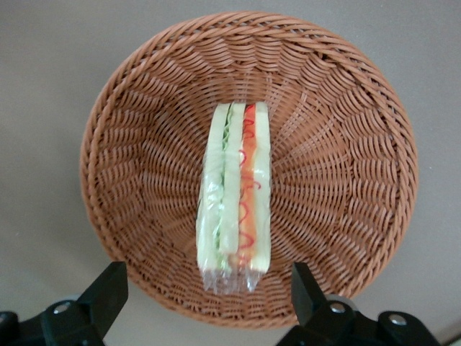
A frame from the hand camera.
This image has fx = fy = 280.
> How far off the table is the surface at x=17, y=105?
Approximately 0.0 cm.
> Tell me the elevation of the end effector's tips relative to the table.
Approximately 14.3 cm.
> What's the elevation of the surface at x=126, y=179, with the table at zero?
Approximately 2.2 cm.
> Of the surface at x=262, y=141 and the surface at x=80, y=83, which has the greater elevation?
The surface at x=262, y=141.
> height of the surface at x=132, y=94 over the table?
Approximately 4.3 cm.
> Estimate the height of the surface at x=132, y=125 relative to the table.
Approximately 2.5 cm.
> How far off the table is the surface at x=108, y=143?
Approximately 4.3 cm.
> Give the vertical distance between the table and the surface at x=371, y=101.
Approximately 4.5 cm.
